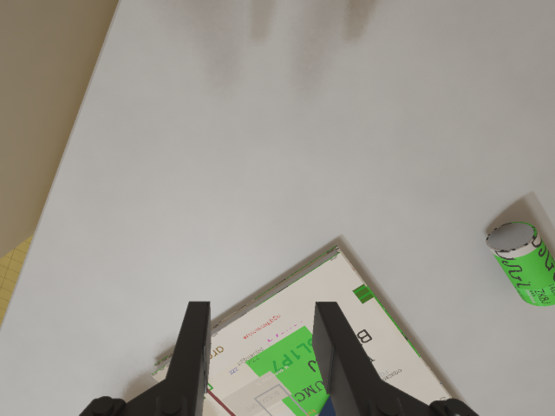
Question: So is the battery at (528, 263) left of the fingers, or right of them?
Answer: right

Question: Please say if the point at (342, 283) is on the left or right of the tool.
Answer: right

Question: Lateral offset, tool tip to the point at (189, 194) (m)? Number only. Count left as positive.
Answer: 0.038

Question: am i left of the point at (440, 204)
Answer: Yes.

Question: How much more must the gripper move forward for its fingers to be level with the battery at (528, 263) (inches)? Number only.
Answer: 3.4

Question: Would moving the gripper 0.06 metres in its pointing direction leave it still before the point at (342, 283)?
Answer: Yes.

